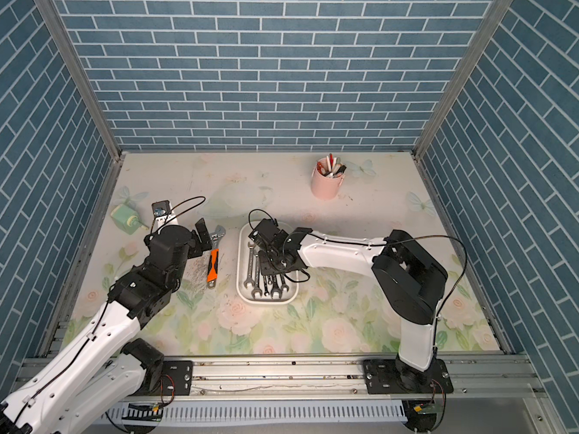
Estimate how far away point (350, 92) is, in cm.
106.4
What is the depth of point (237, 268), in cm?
86.0
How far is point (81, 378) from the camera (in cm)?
44.9
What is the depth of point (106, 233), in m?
1.015
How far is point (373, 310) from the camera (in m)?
0.860
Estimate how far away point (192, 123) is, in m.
1.172
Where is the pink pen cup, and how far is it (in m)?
(324, 186), 1.036 m
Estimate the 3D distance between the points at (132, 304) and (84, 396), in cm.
17.6
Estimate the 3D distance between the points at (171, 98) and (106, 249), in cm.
52.7
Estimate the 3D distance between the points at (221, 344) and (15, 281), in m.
0.509
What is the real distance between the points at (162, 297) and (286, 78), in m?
0.756
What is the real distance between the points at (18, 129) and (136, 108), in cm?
40.7
